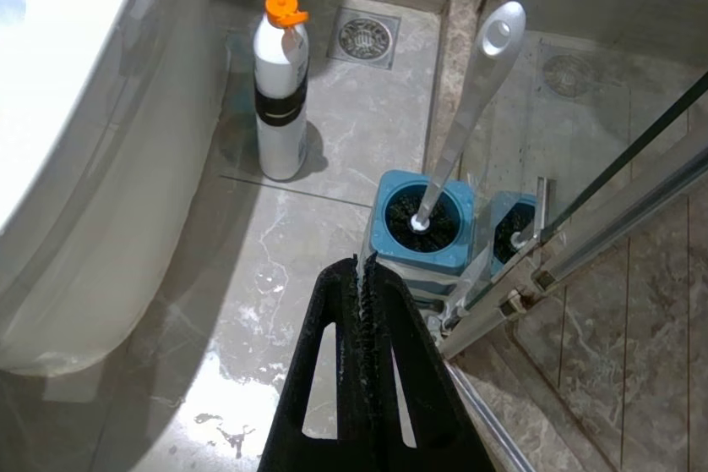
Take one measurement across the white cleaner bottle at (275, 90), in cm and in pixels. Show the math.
True size ≈ 6.0 cm
Opposite edges: (254, 91), (308, 89)
Size in pixels = sqrt((308 - 254)^2 + (91 - 89)^2) = 54 px
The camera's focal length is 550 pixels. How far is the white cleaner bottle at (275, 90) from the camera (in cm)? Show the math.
Depth = focal length * true size / size in pixels = 550 * 6.0 / 54 = 61.1 cm
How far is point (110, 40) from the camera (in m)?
0.339
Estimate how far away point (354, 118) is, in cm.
79.9
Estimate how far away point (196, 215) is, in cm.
74.1
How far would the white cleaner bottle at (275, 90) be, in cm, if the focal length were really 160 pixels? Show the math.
Depth = focal length * true size / size in pixels = 160 * 6.0 / 54 = 17.8 cm
